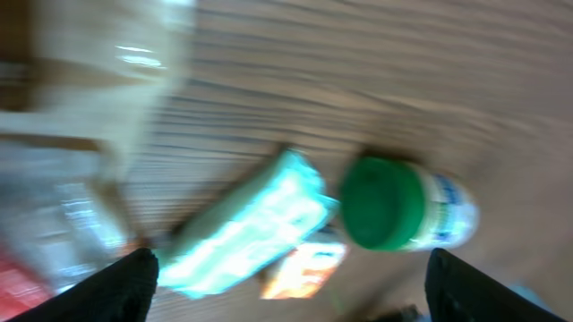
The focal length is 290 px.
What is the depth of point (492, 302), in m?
0.06
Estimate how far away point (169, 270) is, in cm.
18.8
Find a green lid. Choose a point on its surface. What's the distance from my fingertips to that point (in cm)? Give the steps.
Where the fingertips would meet: at (284, 264), depth ≈ 9.5 cm
Green lid: at (382, 200), depth ≈ 20.9 cm
Ahead = object depth − fingertip depth = 20.9 − 9.5 = 11.4 cm
Right of the fingertips ≈ 6.9 cm
Down from the fingertips ≈ -0.6 cm
Total distance = √(ahead² + right² + down²) = √(11.4² + 6.9² + (-0.6)²) = 13.3 cm
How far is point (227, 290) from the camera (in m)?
0.27
